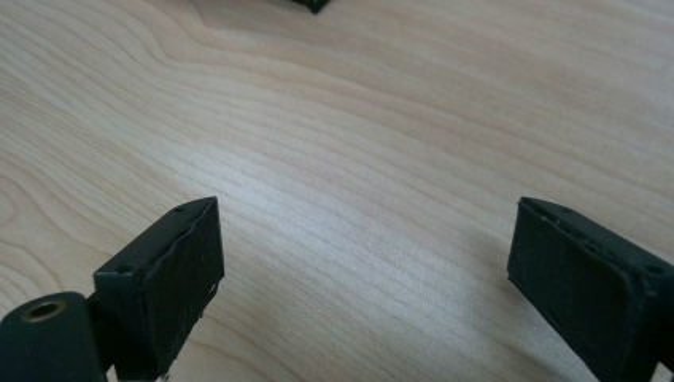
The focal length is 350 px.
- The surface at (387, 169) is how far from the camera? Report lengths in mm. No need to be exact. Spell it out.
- One hundred twenty-four millimetres.
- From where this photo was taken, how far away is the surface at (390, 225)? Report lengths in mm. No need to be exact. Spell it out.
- One hundred sixteen millimetres.
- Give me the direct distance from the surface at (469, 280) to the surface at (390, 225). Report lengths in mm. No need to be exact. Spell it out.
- Thirty millimetres.
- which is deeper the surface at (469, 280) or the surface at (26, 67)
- The surface at (26, 67).
